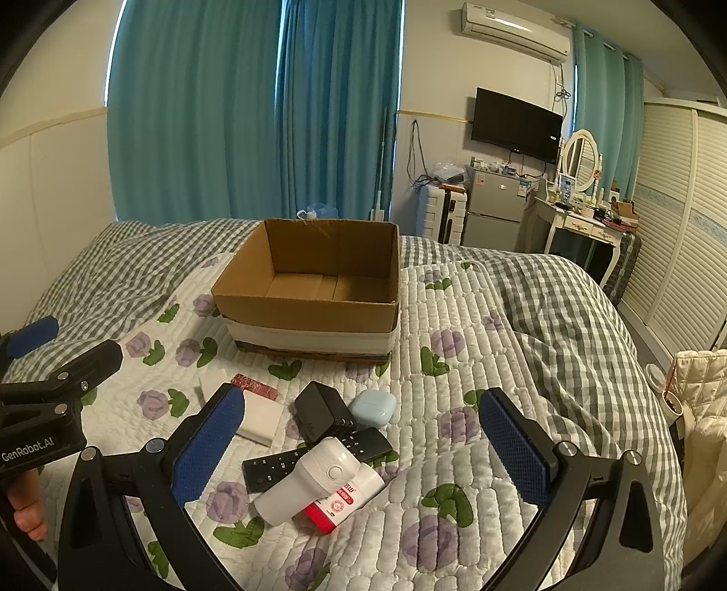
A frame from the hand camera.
| estimated depth of the pale blue earbud case at (374, 406) (millimetres) | 301 |
| estimated depth of the open cardboard box at (314, 314) (millimetres) | 298 |
| estimated depth of the small fridge at (493, 205) (millimetres) | 1612 |
| estimated depth of the dressing table at (582, 223) (millimetres) | 1440 |
| estimated depth of the spot at (490, 469) (millimetres) | 164 |
| estimated depth of the black remote at (269, 470) (millimetres) | 219 |
| camera depth of the black charger at (324, 416) (millimetres) | 272 |
| distant one of the red-and-white tube at (348, 503), the spot at (144, 344) | spot at (144, 344) |
